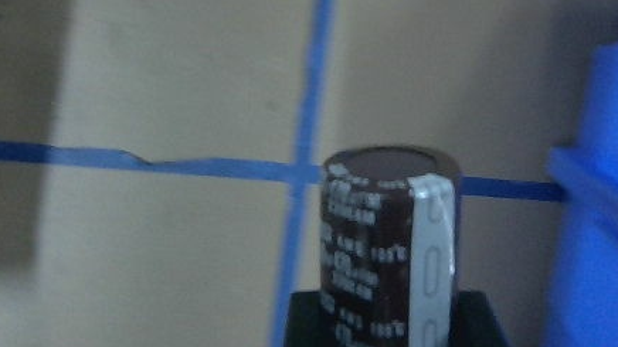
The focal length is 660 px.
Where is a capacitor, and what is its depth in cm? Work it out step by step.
Location: (389, 196)
Edge pixels: (321, 280), (455, 282)
Size in the image = sqrt((455 - 321)^2 + (282 - 280)^2) = 134 px
True size: about 2.9 cm
Depth = focal length * true size / size in the image = 660 * 2.9 / 134 = 14.3 cm
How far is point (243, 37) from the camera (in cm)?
30.5
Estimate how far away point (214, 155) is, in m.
0.316
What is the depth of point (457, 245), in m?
0.141
